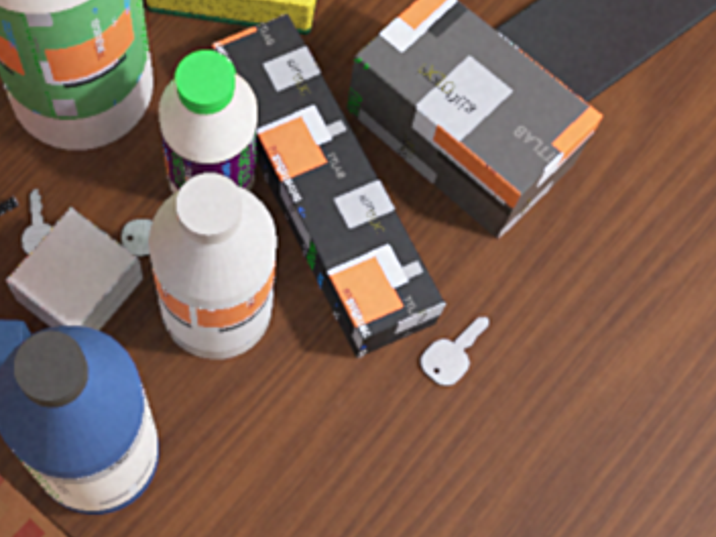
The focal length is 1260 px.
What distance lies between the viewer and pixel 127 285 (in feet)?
2.277

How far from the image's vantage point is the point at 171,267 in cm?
59.8

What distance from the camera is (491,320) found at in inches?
28.45

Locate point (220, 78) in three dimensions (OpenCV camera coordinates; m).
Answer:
(-0.068, -0.096, 0.630)

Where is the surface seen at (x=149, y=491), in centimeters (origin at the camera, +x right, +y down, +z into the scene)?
(-11.2, 12.1, 67.3)

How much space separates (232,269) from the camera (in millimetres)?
595

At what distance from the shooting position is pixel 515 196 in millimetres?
684

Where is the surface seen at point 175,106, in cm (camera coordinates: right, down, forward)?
(-9.3, -8.4, 64.5)

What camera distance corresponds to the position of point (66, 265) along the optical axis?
0.674 metres

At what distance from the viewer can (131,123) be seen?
29.10 inches

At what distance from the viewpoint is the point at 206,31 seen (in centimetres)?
77.1

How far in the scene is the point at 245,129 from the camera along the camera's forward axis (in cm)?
65.8
